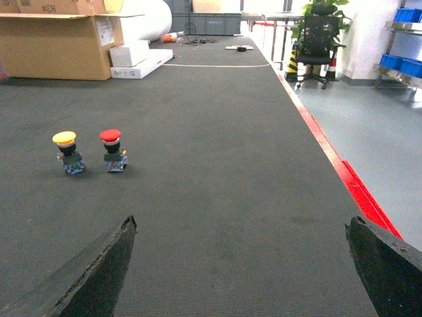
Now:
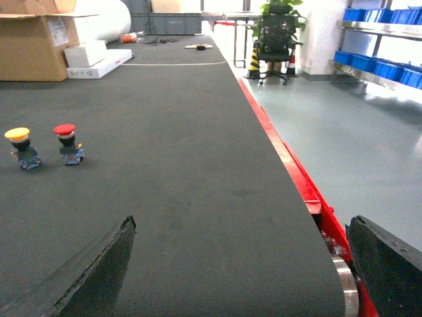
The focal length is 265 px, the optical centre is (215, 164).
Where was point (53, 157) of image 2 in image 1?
[97, 162]
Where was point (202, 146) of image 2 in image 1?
[250, 160]
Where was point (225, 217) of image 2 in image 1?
[285, 250]
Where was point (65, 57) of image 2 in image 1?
[110, 56]
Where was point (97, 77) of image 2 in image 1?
[140, 77]
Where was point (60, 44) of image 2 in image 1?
[106, 44]
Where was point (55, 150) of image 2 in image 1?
[98, 155]
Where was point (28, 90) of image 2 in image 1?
[74, 89]
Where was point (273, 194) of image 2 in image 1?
[338, 225]
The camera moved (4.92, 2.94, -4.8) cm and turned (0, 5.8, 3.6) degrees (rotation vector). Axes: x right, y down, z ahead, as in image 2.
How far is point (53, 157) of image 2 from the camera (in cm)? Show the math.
Match in image 1: (97, 162)
Lens distortion: small
Without the rotation = (97, 162) rotated by (0, -5.8, -3.6) degrees = (63, 171)
Disparity in y = 171 - 157 = 14 px
Pixels from centre = 171 - 164 = 7 px
Depth = (focal length * move down - pixels from centre * move ahead) / disparity = (265 * 2.94 - 7 * (-4.8)) / 14 = (779.1 - (-33.6)) / 14 = 812.7 / 14 = 58.1 cm
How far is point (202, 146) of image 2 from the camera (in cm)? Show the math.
Match in image 1: (250, 160)
Lens distortion: small
Without the rotation = (250, 160) rotated by (0, -5.8, -3.6) degrees = (223, 159)
Disparity in x = 223 - 202 = 21 px
Pixels from centre = 223 - 215 = 8 px
Depth = (focal length * move right - pixels from centre * move ahead) / disparity = (265 * 4.92 - 8 * (-4.8)) / 21 = (1303.8 - (-38.4)) / 21 = 1342.2 / 21 = 63.9 cm
